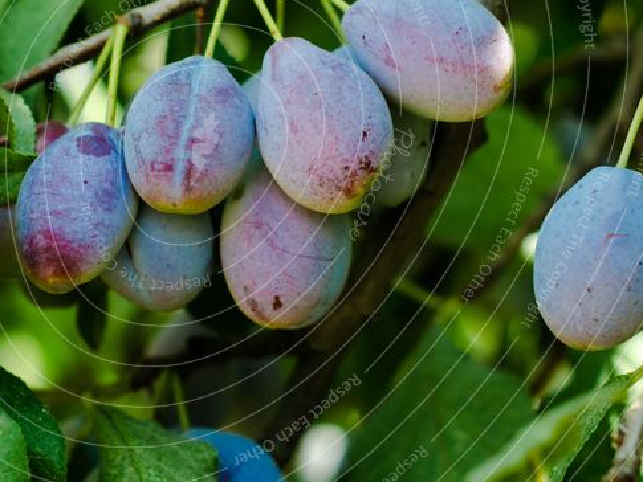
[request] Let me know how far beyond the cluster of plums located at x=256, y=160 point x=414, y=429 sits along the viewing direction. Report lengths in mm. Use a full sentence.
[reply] Seen from the camera, point x=414, y=429 lies further off than the cluster of plums located at x=256, y=160 by about 120 millimeters.
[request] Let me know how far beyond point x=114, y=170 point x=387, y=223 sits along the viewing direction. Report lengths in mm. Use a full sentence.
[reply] Seen from the camera, point x=387, y=223 lies further off than point x=114, y=170 by about 75 millimeters.
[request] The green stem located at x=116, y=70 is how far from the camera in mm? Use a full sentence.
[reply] The distance from the camera to the green stem located at x=116, y=70 is 415 millimeters.
